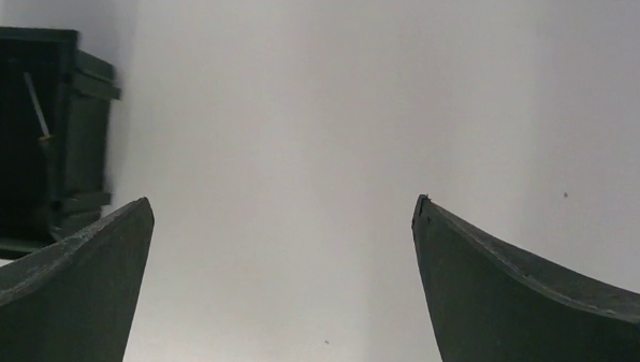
### Give the depth of the spot at pixel (33, 331) relative to the camera.
Roughly 7.8 cm.

### Report the depth value at the screwdriver near (37, 104).
Roughly 38.0 cm.

### Tell me how far it is between the spot at pixel (316, 35) and the screwdriver near (37, 104).
Roughly 24.8 cm.

### What distance is there between the spot at pixel (321, 216) and the spot at pixel (409, 90)?
Roughly 12.3 cm.

